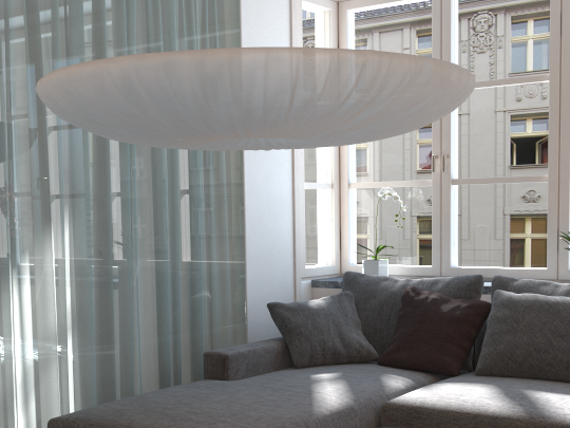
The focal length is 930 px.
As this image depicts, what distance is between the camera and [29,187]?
3.90 metres

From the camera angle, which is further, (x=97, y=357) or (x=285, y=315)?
(x=285, y=315)

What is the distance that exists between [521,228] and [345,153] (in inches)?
2315

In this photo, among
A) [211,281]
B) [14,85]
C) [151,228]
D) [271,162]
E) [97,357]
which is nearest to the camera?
[14,85]

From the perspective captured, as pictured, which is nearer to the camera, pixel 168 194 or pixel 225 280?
pixel 168 194

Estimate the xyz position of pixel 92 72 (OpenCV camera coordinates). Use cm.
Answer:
(-54, -40, 269)

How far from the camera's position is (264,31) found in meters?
5.23

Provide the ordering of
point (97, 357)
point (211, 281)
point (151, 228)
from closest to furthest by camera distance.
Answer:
point (97, 357) → point (151, 228) → point (211, 281)

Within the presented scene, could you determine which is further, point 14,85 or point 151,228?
point 151,228

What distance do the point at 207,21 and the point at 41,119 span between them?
1.22 m

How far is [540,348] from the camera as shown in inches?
164

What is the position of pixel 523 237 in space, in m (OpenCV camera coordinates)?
(15.84, 1.58, 62.44)

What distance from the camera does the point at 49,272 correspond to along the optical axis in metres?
3.97

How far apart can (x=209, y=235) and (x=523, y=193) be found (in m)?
60.1

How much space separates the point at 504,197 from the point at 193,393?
61378 mm

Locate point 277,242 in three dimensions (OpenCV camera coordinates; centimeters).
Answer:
(-5, 16, 530)

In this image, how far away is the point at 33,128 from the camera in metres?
3.93

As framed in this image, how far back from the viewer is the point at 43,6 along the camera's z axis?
157 inches

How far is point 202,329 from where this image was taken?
15.6ft

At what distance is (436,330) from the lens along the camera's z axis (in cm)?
450

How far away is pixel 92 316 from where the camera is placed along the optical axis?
4.16 m

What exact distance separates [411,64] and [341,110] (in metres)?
0.23

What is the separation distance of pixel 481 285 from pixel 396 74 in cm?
223
